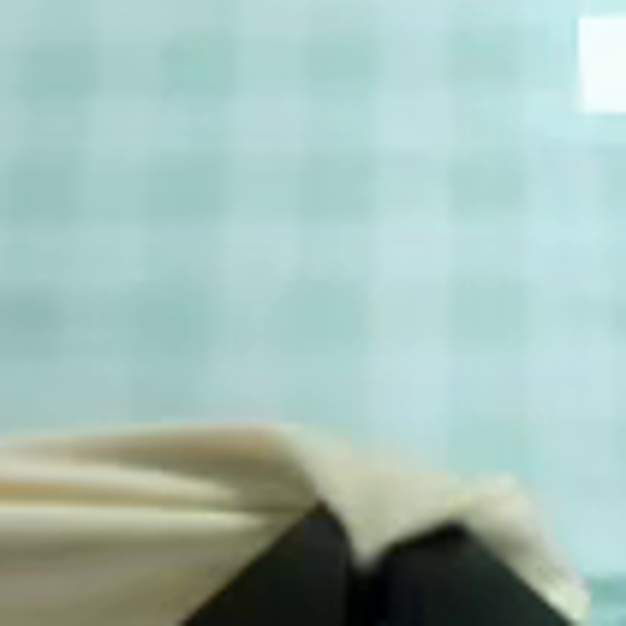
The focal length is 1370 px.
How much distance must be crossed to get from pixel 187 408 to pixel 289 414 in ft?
0.16

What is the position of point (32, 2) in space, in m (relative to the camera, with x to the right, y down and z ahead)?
(-0.160, -0.177, 0.780)

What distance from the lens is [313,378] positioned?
26.35 inches

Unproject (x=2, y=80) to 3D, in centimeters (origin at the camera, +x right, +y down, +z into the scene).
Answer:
(-17.1, -12.9, 75.8)

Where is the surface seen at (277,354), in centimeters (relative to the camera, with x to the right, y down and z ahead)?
(-1.8, 2.1, 67.6)

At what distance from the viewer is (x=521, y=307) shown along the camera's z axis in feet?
2.22

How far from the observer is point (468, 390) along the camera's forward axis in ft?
2.17

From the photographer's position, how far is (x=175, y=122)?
0.74m

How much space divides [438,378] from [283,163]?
14.7 cm

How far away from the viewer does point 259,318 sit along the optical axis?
26.95 inches

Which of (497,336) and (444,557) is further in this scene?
(497,336)

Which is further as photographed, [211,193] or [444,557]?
[211,193]

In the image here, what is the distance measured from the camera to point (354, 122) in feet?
2.40

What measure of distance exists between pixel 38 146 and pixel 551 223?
277 mm

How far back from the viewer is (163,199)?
2.356 ft

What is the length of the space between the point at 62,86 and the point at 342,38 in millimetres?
157

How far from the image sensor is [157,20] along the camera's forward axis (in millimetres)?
768

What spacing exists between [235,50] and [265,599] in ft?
2.06

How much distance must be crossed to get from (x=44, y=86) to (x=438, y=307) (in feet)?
0.83

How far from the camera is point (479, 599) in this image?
0.506 feet
